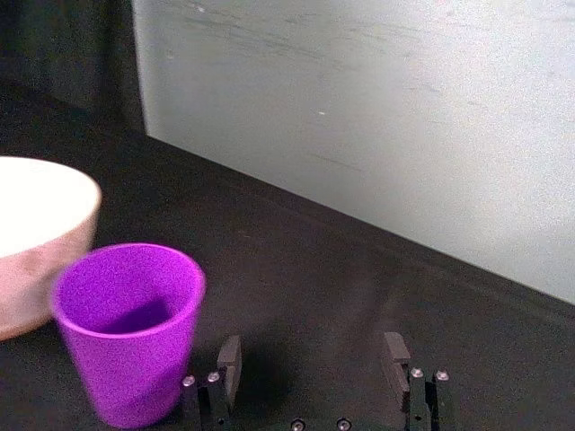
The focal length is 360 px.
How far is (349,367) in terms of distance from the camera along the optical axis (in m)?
0.248

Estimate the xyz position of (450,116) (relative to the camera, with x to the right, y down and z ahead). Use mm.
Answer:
(285, -174, 612)

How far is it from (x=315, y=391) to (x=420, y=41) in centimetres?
58.4

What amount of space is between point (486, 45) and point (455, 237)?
1.121ft

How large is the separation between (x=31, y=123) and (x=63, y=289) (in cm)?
47.6

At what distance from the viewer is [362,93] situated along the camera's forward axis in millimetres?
668

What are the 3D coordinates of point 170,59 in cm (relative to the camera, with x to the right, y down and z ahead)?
(-28.1, -37.8, 84.7)

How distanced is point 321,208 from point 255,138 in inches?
16.90

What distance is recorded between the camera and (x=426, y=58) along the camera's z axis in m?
0.597

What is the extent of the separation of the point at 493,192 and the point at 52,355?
67.0 cm

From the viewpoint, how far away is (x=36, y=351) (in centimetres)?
22.0

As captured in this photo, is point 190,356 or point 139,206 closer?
point 190,356

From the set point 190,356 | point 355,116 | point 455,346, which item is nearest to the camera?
point 190,356

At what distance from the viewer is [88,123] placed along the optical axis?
1.827 ft

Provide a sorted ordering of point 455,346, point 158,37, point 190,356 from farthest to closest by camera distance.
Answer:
point 158,37, point 455,346, point 190,356

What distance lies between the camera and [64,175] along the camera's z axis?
0.873 ft

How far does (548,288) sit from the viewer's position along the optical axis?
650mm

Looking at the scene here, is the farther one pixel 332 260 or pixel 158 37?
pixel 158 37

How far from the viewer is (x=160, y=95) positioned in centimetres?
90.6

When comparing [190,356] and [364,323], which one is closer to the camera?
[190,356]

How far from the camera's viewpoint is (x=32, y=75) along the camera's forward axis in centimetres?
78.4

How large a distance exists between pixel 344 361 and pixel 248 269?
0.386 feet

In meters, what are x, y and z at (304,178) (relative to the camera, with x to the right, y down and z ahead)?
(0.039, -0.085, 0.797)
